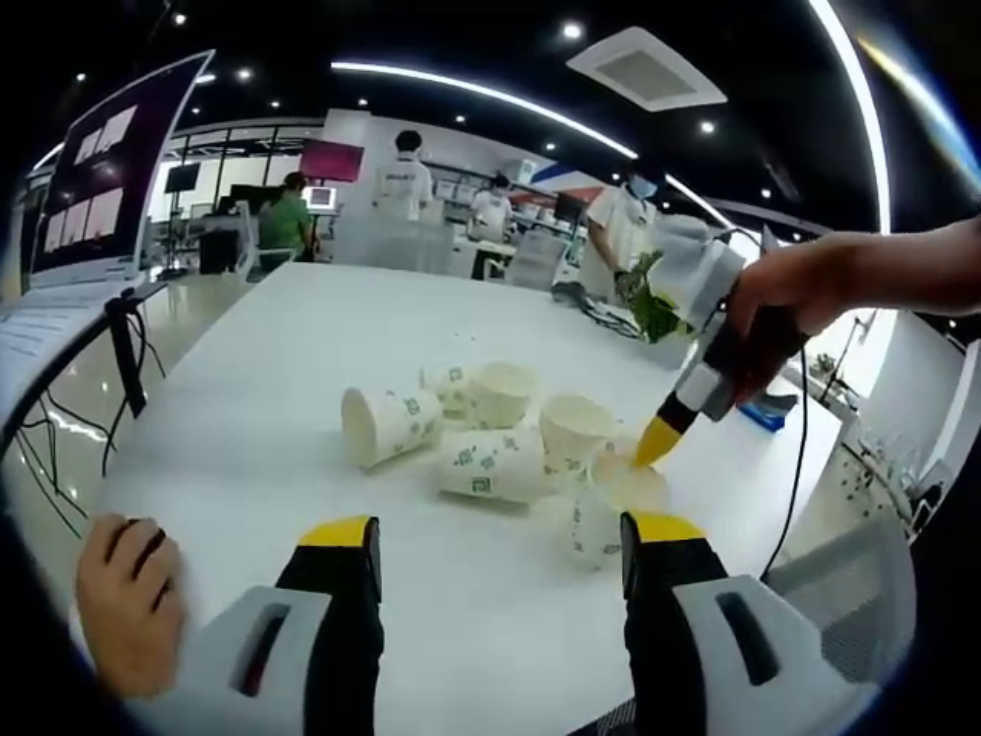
Q1. Treating the image as a 2D array with row 0 at the bottom, is the monitor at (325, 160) in a lower-numbered row than the paper cup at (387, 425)?
A1. No

Q2. Should the photographer's focus distance for the paper cup be set farther or nearer compared with that for the monitor?
A2. Nearer

Q3. To focus on the monitor instead of the paper cup, should a photographer set the lens nearer or farther?
A3. Farther

Q4. If this photo were mirrored left to right, would the monitor end up on the right half?
A4. Yes

Q5. With pixel columns counted from the left edge, is the monitor's column minus the centre column positive or negative?
A5. Negative

